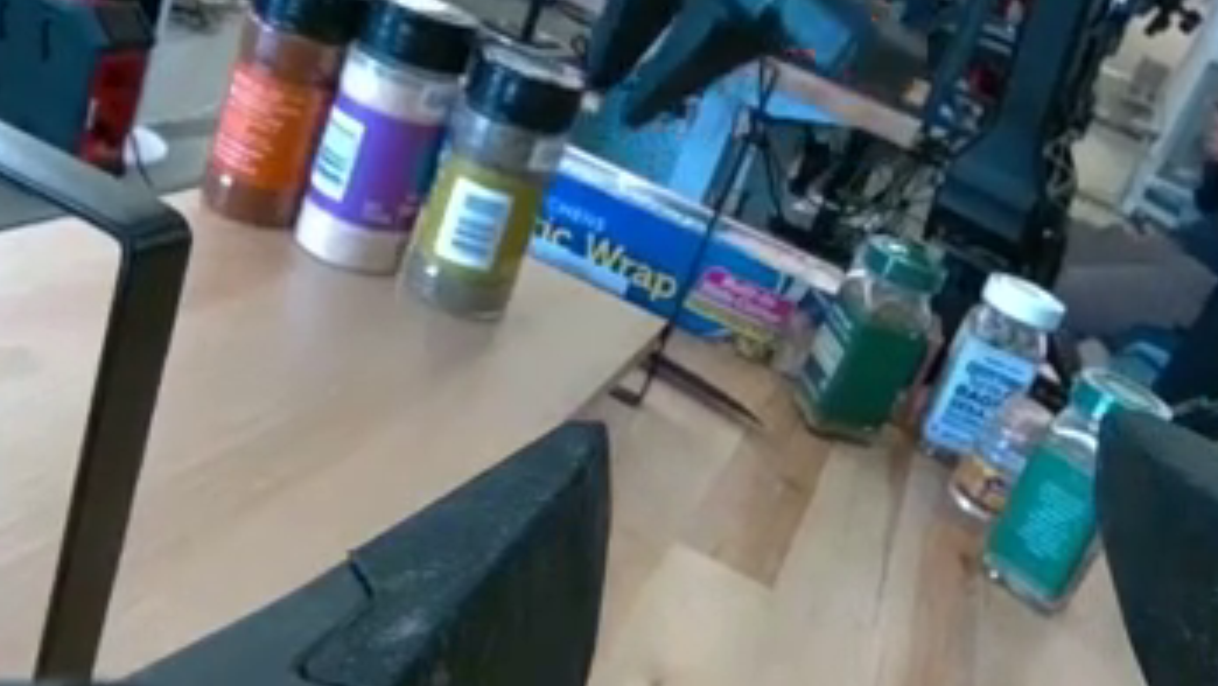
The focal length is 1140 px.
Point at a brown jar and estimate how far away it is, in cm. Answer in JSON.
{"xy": [306, 8], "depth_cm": 44.2}
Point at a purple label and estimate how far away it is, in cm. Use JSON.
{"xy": [369, 169], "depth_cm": 45.2}
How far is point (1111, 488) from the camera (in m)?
0.10
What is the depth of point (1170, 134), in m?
4.01
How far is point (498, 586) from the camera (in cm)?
7.3
